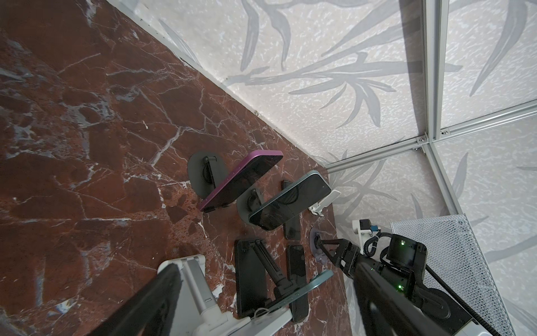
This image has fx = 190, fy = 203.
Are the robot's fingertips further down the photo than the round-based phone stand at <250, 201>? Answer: Yes.
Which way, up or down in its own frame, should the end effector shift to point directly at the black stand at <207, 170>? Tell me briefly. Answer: It's down.
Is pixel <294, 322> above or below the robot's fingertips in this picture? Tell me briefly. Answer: In the picture, pixel <294, 322> is below the robot's fingertips.
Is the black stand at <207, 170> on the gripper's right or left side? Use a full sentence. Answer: To line up with the black stand at <207, 170>, the gripper must shift left.
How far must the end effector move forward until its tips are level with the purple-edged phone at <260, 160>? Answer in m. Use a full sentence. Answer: To be level with the purple-edged phone at <260, 160>, the gripper must still advance 0.159 metres.
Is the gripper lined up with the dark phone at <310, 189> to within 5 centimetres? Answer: no
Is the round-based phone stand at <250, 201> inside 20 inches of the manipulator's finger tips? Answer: yes
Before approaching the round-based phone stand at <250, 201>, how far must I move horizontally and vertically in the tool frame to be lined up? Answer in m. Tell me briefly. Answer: Shift 0.031 metres left and 0.149 metres down.
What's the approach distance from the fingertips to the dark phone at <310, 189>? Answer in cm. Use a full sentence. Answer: The approach depth from the fingertips to the dark phone at <310, 189> is about 20.6 centimetres.
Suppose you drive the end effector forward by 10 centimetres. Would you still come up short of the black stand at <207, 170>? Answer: yes
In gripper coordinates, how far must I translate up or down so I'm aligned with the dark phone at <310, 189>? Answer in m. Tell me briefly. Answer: Go 0.086 metres down.
